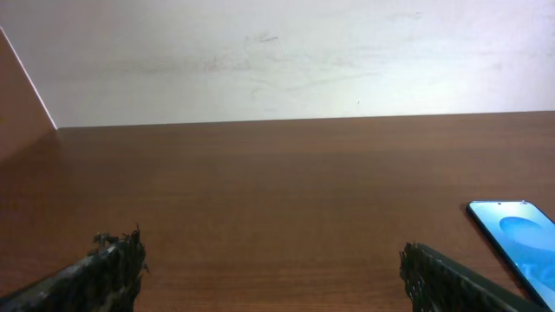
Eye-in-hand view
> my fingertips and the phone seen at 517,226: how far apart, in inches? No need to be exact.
Around 14 inches
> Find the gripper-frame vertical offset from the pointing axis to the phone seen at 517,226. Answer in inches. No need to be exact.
5 inches down
